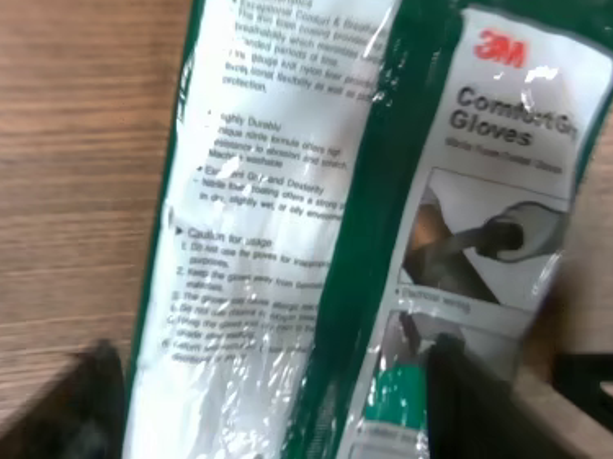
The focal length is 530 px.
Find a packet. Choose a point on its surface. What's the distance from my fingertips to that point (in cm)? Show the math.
Where the fingertips would meet: at (284, 367), depth ≈ 9.5 cm
Packet: at (412, 20), depth ≈ 15.4 cm
Forward = object depth - fingertip depth = 15.4 - 9.5 = 5.9 cm
Right of the fingertips ≈ 3.7 cm
Down from the fingertips ≈ -8.0 cm
Straight-line distance = √(forward² + right² + down²) = √(5.9² + 3.7² + (-8.0)²) = 10.6 cm
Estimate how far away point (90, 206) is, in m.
0.152
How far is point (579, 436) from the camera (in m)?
0.206
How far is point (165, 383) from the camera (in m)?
0.155
